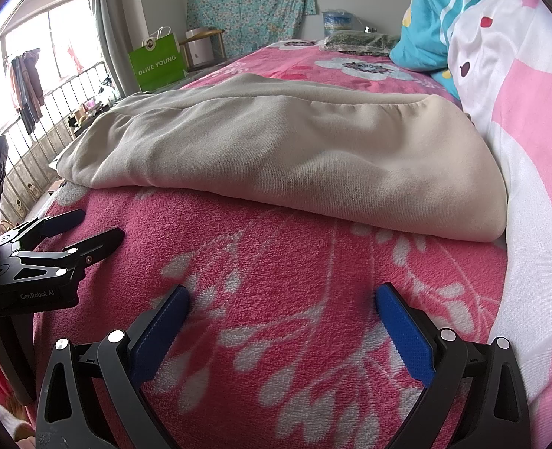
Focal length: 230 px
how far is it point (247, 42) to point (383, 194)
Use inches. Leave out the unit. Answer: 125.6
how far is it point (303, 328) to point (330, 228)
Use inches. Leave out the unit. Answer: 2.5
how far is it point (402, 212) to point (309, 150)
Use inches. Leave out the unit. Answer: 2.7
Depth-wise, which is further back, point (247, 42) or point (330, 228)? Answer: point (247, 42)
